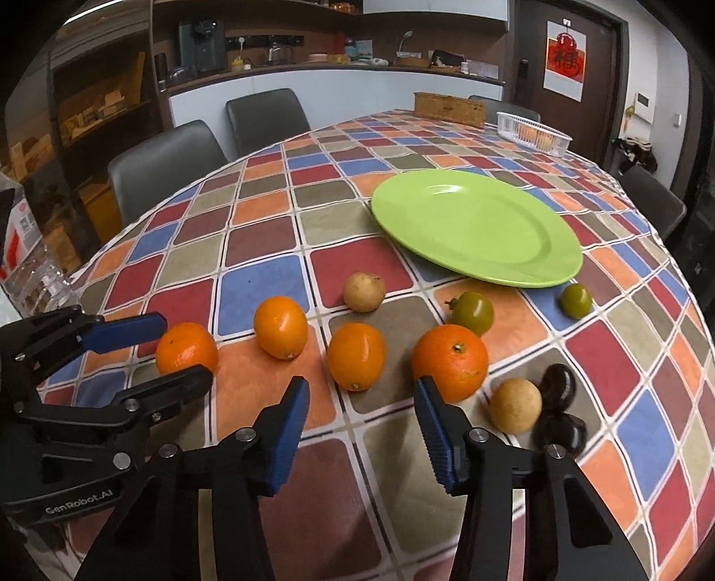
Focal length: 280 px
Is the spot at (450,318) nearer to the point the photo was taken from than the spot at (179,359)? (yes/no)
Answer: No.
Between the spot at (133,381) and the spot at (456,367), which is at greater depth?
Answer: The spot at (133,381).
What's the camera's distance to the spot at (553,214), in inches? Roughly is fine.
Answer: Approx. 10 in.
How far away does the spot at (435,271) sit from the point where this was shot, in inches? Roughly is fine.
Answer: Approx. 8 in.
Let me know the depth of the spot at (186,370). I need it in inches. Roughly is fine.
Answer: Approx. 4 in.
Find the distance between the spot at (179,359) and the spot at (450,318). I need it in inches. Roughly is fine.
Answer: Approx. 6 in.
